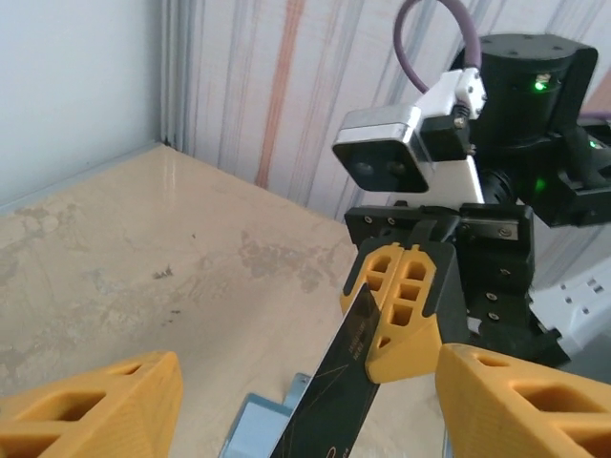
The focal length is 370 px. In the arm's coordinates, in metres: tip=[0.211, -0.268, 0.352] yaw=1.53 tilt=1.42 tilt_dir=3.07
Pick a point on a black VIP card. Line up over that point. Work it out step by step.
Black VIP card: pixel (327, 419)
Spot straight below the gripper: below the picture
Gap right in the picture: about 0.023 m
Gap up in the picture: about 0.021 m
Picture right, in the arm's axes = (cos(yaw), sin(yaw)) = (cos(1.53), sin(1.53)) = (0.041, 0.999)
Picture up, in the arm's axes = (-sin(yaw), cos(yaw)) = (-0.999, 0.041)
Move = gap right * picture right + gap up * picture up = 0.023 * (0.041, 0.999) + 0.021 * (-0.999, 0.041) = (-0.020, 0.024) m
Goal = tip + move = (0.211, -0.268) + (-0.020, 0.024) = (0.191, -0.244) m
Length of the move = sqrt((-0.020)^2 + 0.024^2) = 0.031 m
Already lined up (within 0.02 m)? 0.031 >= 0.02, so no
